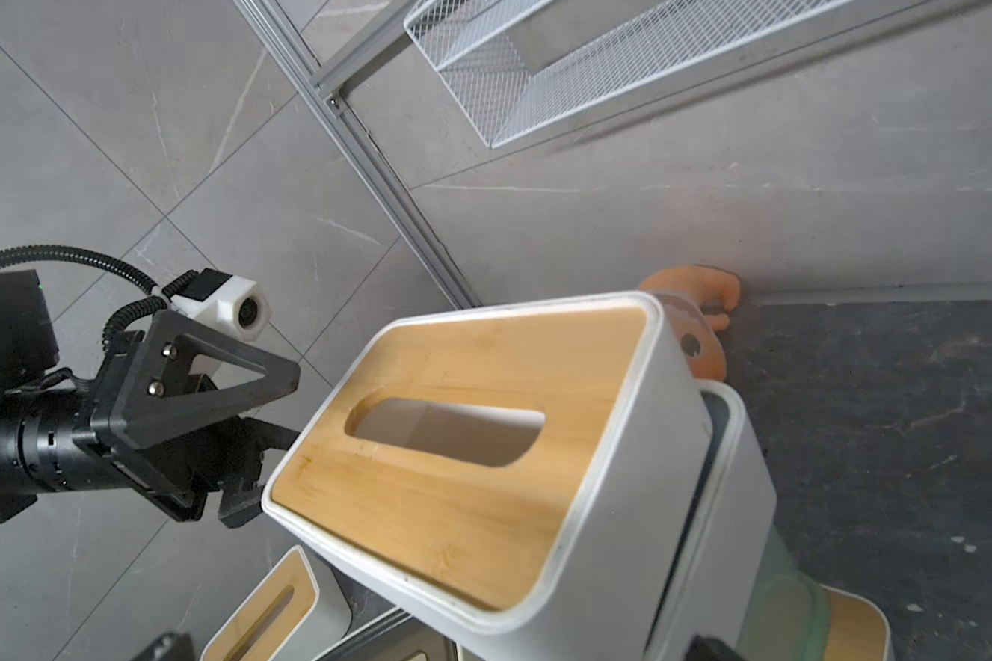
1. Please check if the bamboo-lidded box at pixel (490,469)'s width goes beyond 20 centimetres.
No
2. Range to the bamboo-lidded box at pixel (490,469) (centimetres)? Use a full sentence.
The bamboo-lidded box at pixel (490,469) has a depth from the camera of 17.3 centimetres.
